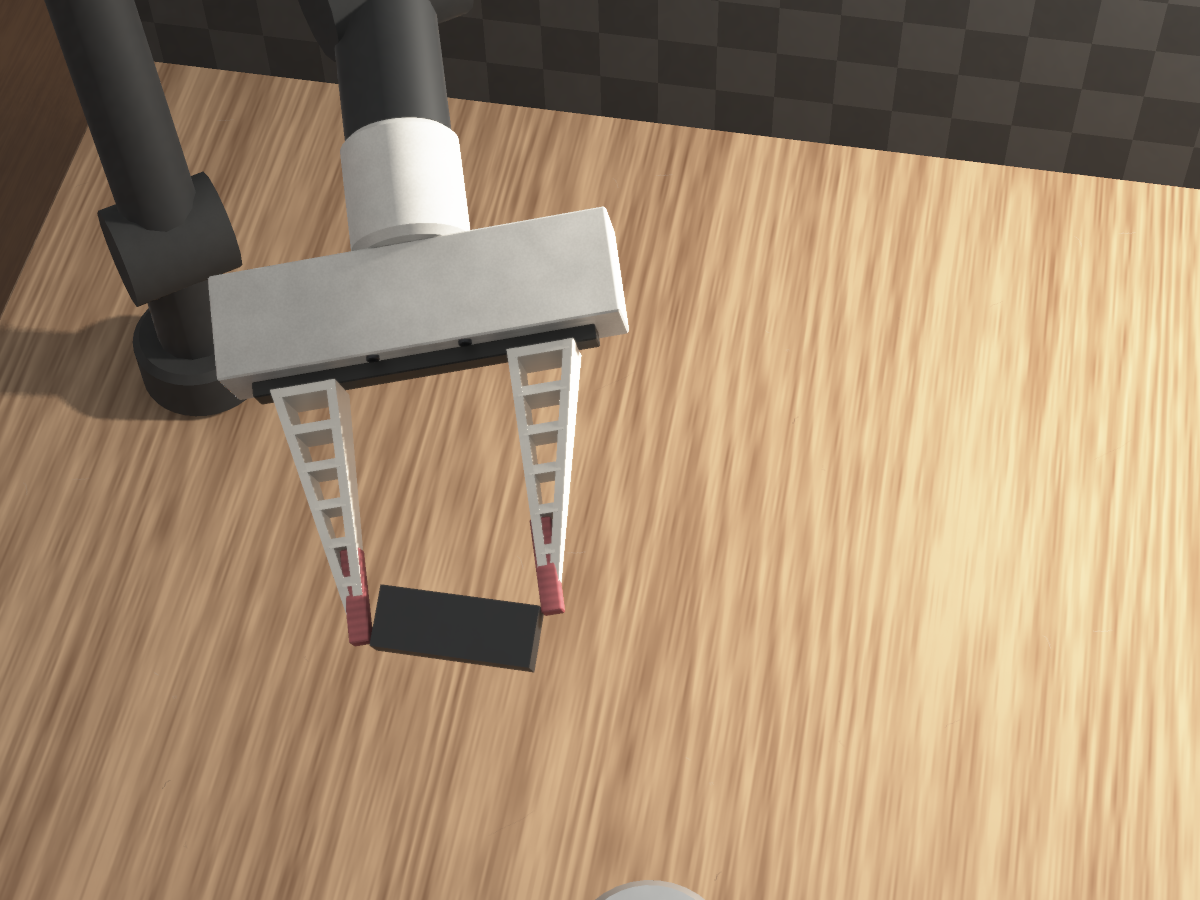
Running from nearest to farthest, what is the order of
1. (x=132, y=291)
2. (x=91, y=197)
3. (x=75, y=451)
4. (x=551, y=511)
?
(x=551, y=511) < (x=132, y=291) < (x=75, y=451) < (x=91, y=197)

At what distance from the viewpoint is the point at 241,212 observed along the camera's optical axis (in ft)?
4.043

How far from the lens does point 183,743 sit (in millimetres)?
1031

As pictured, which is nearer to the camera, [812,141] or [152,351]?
[152,351]

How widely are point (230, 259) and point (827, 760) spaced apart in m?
0.386

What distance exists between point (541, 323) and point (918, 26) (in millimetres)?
491

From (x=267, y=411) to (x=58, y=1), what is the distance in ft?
0.860

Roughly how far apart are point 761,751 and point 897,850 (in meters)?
0.080

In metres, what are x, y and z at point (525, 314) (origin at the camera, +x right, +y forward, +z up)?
(-0.027, 0.760, 0.048)

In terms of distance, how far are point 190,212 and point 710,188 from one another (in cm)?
32.4

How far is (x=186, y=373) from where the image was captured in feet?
3.672

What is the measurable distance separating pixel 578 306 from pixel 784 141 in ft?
1.734

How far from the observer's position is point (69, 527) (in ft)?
3.628

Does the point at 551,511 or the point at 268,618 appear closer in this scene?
the point at 551,511

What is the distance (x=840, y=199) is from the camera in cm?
122.9

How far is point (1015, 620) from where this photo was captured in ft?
3.482

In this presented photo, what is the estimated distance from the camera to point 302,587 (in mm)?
1081

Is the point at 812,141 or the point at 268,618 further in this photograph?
the point at 812,141

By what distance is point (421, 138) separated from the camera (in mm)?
776

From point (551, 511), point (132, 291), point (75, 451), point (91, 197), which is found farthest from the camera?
point (91, 197)

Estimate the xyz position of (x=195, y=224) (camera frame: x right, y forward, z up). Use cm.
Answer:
(-20.0, 105.5, 11.2)

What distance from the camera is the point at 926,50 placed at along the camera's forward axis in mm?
1181

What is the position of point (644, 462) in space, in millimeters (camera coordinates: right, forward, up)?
(23, 1123, -7)
